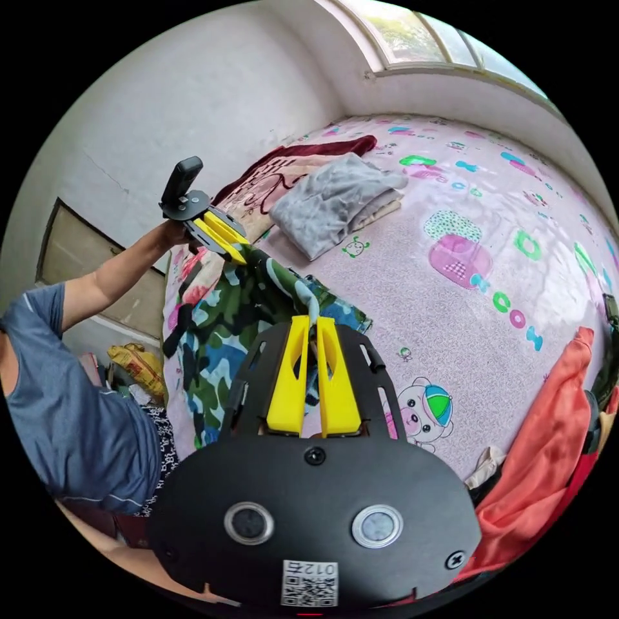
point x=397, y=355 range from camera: 34.3 cm
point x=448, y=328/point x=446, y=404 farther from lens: point x=448, y=328
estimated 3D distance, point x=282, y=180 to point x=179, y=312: 91.9 cm
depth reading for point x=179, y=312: 71.6 cm
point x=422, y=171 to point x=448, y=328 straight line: 67.7 cm
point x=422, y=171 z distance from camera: 52.1 cm
